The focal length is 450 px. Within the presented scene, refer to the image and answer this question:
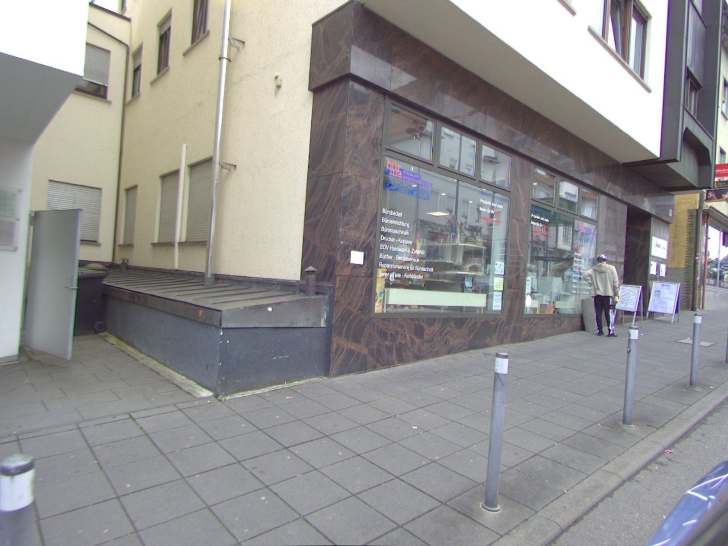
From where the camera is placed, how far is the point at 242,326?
4671 mm

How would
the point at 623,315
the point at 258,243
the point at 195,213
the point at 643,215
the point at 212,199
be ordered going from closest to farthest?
the point at 258,243 → the point at 212,199 → the point at 195,213 → the point at 623,315 → the point at 643,215

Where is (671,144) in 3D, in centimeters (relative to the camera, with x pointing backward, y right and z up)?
(-1079, 704, 284)

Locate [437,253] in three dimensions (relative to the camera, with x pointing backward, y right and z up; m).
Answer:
(-9.04, 1.45, 0.38)

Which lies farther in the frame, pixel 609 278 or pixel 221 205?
pixel 609 278

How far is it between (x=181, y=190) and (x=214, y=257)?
218 cm

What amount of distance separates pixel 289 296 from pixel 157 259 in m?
5.88

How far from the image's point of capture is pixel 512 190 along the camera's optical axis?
807 centimetres

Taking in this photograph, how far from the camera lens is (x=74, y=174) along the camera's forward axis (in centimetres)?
1218

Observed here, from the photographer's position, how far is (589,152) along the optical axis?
9.96 meters

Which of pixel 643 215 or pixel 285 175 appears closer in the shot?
pixel 285 175

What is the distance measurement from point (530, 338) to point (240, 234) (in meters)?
5.66

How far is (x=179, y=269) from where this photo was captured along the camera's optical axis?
29.7 feet

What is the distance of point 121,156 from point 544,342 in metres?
12.2

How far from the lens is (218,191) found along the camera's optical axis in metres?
7.46

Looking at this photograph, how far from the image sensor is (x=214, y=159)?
23.6 ft

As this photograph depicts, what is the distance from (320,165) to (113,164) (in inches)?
394

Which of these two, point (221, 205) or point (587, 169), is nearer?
point (221, 205)

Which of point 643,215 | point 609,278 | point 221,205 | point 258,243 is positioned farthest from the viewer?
point 643,215

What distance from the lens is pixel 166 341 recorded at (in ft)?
18.4

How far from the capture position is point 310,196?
5871 mm

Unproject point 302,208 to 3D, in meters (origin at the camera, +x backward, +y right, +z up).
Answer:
(-6.03, -0.84, 0.84)

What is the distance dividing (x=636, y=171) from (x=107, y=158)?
14.5 metres
